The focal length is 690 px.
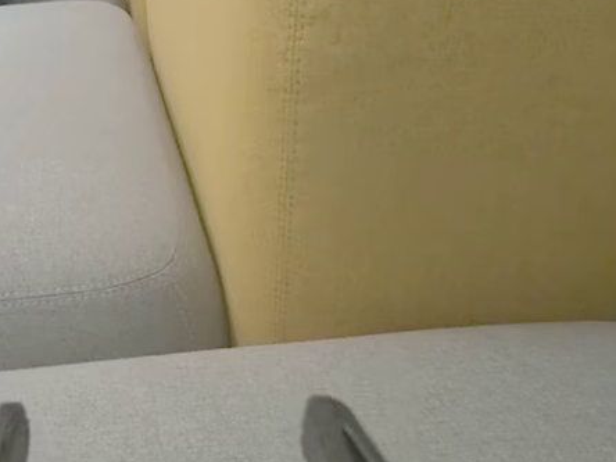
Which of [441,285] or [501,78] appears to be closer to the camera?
[501,78]

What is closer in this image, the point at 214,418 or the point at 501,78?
the point at 214,418

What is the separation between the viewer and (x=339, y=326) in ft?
1.655

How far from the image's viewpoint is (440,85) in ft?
1.441

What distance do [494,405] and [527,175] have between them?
178 mm

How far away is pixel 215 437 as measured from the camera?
1.014 ft

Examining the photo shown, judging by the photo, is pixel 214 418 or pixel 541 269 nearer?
pixel 214 418

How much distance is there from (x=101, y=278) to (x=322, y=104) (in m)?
0.211

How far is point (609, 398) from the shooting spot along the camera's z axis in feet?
1.205

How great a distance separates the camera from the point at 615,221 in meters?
0.522

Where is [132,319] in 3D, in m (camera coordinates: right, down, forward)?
(-0.134, 0.066, 0.517)

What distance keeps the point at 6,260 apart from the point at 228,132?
0.196 meters

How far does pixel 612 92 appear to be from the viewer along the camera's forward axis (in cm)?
47.0

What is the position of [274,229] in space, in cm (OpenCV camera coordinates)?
(-2.4, -0.1, 48.7)

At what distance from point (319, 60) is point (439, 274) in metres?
0.167

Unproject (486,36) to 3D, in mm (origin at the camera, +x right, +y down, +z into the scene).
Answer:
(94, -104, 434)

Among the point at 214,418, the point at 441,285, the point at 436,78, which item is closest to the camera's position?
the point at 214,418

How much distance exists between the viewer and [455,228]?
1.588 ft

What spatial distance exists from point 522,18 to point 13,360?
0.394 metres

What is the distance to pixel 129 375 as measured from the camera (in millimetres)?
366

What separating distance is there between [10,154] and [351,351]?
17.05 inches

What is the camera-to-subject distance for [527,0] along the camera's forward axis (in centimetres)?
43.1

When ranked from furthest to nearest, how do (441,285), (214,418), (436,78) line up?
(441,285), (436,78), (214,418)
